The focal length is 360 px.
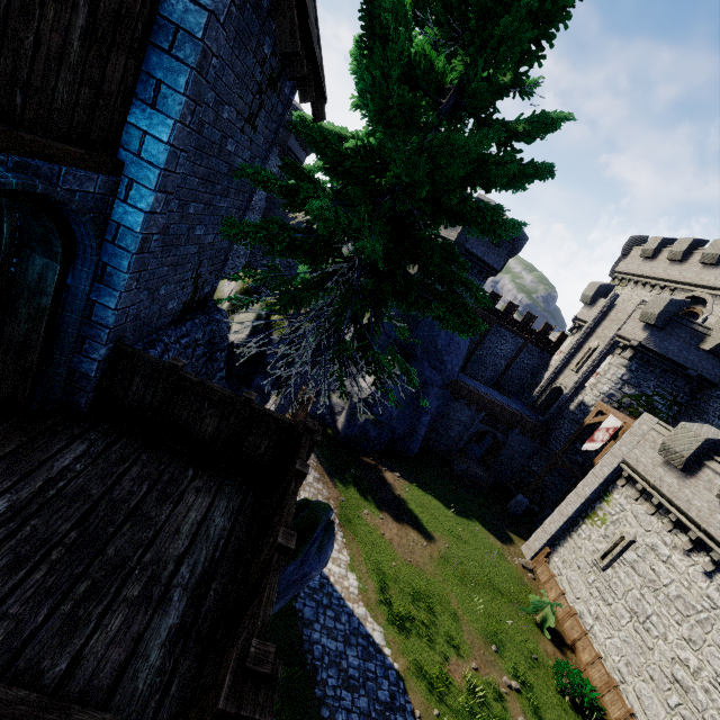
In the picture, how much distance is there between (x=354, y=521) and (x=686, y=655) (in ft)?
44.8

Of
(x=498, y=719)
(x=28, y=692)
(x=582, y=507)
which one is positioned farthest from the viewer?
(x=582, y=507)

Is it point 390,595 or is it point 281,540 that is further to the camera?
point 390,595

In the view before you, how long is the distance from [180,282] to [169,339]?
121cm

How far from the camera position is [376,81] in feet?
17.9

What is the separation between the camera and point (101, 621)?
3.03m

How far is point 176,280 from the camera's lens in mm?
6617

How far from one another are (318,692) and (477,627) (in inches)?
325

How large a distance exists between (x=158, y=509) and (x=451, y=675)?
1437cm

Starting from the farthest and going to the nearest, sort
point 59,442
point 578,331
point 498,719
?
1. point 578,331
2. point 498,719
3. point 59,442

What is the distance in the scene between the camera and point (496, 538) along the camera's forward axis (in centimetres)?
2197

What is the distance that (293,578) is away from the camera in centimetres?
690

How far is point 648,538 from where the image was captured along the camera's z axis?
16.7m

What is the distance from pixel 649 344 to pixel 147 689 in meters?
29.5

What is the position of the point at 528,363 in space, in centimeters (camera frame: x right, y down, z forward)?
(1552, 36, 3322)

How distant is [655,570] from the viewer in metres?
15.9

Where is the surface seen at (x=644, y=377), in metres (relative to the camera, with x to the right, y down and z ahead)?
(18.99, 1.17, 24.06)

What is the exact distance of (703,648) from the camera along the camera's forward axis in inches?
528

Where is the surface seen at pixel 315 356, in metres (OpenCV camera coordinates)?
(-0.83, -0.07, 6.73)

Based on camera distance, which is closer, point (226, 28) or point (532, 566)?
point (226, 28)

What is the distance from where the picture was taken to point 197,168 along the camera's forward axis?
17.6ft

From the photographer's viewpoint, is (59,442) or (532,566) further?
(532,566)

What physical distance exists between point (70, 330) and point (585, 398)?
30084 mm
